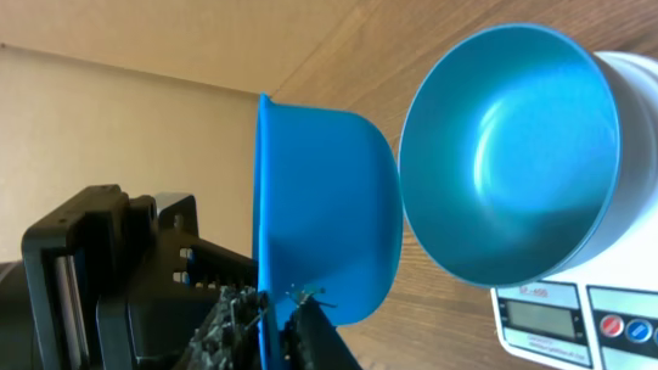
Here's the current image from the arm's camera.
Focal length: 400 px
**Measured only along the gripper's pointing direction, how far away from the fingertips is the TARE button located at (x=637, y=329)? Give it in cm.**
~10.4 centimetres

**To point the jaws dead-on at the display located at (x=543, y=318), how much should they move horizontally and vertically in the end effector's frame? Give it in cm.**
right 19.7 centimetres, then down 14.9 centimetres

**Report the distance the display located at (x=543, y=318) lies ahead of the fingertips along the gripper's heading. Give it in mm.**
~148 millimetres

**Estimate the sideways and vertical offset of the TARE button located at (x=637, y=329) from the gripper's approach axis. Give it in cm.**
right 21.7 centimetres, then down 11.4 centimetres

